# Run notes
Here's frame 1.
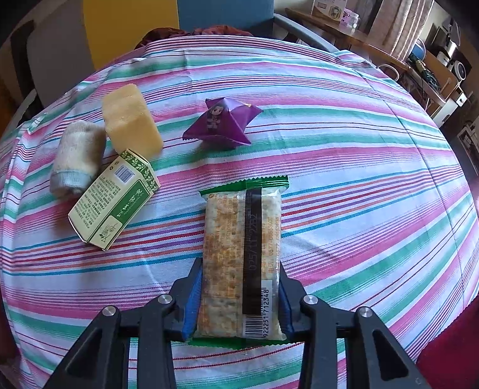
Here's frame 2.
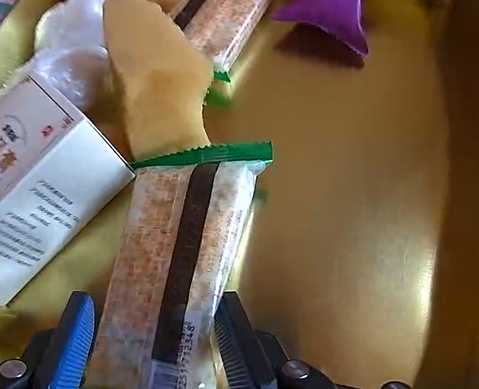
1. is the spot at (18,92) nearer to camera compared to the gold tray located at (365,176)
Yes.
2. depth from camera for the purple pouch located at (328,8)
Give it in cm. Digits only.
17.1
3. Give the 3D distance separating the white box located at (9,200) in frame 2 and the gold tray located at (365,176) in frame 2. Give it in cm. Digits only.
14.6
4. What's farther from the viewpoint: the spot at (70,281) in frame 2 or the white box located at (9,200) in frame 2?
spot at (70,281) in frame 2
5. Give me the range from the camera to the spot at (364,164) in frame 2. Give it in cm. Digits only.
16.0
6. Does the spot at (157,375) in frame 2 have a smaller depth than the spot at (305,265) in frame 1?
Yes.
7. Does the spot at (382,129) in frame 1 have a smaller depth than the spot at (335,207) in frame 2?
No.
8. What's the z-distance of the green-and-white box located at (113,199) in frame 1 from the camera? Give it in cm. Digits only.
11.9
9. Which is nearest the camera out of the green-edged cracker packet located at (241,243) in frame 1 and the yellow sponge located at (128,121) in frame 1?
green-edged cracker packet
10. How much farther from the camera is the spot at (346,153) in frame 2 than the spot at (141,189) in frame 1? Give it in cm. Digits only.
2.5
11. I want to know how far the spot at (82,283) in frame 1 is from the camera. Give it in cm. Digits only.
12.1
